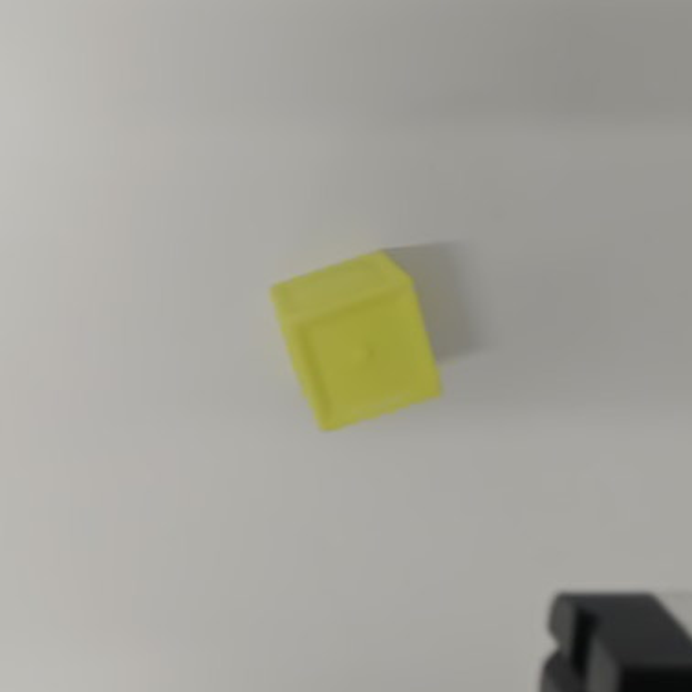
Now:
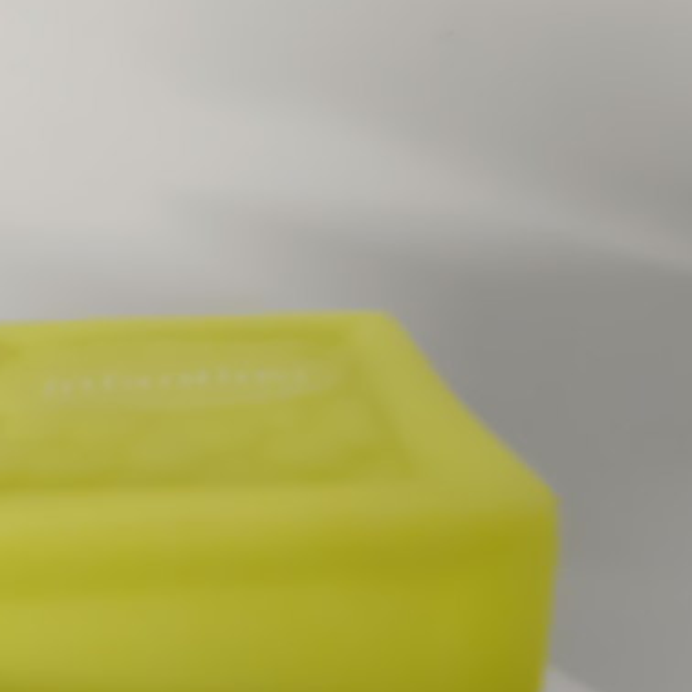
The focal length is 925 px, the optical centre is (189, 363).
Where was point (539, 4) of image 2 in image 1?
[483, 110]
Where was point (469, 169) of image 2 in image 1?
[471, 199]
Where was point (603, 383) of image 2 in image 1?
[576, 285]
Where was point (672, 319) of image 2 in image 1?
[602, 241]
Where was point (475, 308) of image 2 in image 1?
[495, 267]
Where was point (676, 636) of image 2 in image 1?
[660, 406]
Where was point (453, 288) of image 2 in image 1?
[481, 261]
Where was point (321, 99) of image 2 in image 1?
[385, 189]
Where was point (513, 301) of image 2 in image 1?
[515, 258]
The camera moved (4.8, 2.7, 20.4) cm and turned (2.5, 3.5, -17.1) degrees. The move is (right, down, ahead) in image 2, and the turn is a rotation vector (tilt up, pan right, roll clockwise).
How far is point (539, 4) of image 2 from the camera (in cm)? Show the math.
Match in image 1: (483, 110)
Lens distortion: small
Corrected for the turn = (483, 110) rotated by (-2.5, -3.5, 17.1) degrees = (474, 243)
Shift in y = 243 − 4 = 239 px
Pixels from centre = 243 − 363 = -120 px
Depth = (focal length × move down − pixels from centre × move ahead) / shift = (925 × 2.7 − (-120) × 20.4) / 239 = (2497.5 − (-2448)) / 239 = 4945.5 / 239 = 20.7 cm
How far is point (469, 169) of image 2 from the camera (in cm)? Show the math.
Match in image 1: (471, 199)
Lens distortion: small
Corrected for the turn = (471, 199) rotated by (-2.5, -3.5, 17.1) degrees = (439, 322)
Shift in y = 322 − 169 = 153 px
Pixels from centre = 322 − 363 = -41 px
Depth = (focal length × move down − pixels from centre × move ahead) / shift = (925 × 2.7 − (-41) × 20.4) / 153 = (2497.5 − (-836.4)) / 153 = 3333.9 / 153 = 21.8 cm
